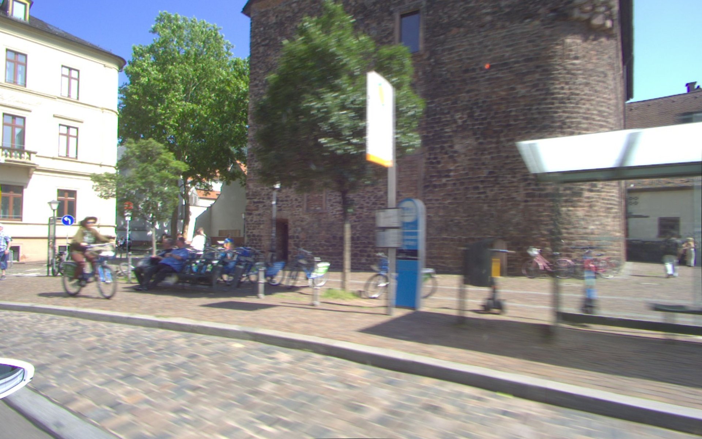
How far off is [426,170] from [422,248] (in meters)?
9.80

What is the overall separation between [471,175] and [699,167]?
10560mm

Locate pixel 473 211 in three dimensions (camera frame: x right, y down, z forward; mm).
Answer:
(5108, -578, 14994)

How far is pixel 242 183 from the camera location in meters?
44.7

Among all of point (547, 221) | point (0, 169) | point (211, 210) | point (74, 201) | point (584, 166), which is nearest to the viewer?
point (584, 166)

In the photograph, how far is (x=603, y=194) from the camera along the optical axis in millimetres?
14044

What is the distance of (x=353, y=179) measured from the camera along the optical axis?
7589 mm

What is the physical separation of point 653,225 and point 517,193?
16.8 meters

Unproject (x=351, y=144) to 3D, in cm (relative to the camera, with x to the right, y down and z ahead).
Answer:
(-1, -162, 740)

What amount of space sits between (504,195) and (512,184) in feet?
1.59

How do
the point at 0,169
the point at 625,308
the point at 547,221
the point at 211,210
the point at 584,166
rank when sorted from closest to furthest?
the point at 584,166 → the point at 625,308 → the point at 547,221 → the point at 0,169 → the point at 211,210

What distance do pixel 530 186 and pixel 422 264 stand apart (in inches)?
375

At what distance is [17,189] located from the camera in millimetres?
22181

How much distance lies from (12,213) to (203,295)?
22491 mm

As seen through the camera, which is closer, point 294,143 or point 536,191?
point 294,143

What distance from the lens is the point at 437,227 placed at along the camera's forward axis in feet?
51.3

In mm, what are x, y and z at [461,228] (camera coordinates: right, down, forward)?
(4647, 111, 15170)

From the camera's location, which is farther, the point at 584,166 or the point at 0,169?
the point at 0,169

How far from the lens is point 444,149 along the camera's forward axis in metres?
15.6

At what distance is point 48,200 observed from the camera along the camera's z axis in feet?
76.1

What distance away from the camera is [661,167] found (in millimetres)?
4905

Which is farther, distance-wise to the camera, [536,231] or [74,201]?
[74,201]

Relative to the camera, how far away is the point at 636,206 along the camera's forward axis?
24.7 m
